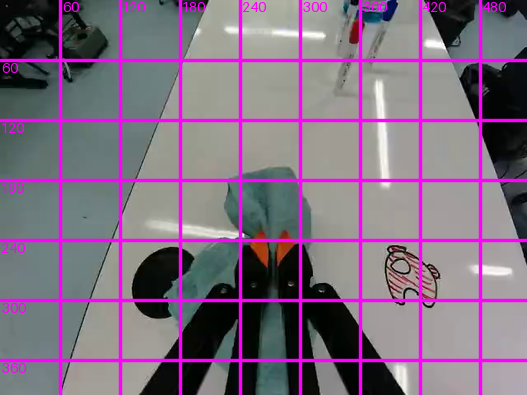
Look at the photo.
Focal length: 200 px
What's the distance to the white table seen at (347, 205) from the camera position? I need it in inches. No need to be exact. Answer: About 12 inches
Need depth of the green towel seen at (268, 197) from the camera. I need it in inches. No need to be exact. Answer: About 8 inches
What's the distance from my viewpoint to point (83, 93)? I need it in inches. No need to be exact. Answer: About 59 inches
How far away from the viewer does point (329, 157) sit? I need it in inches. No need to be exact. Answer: About 13 inches
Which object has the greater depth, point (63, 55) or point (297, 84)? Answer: Point (63, 55)
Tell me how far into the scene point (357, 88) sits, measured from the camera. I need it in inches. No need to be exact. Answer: About 16 inches
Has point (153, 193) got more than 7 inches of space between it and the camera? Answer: Yep
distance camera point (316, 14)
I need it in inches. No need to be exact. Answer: About 19 inches
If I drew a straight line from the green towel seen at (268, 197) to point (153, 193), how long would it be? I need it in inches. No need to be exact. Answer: About 8 inches
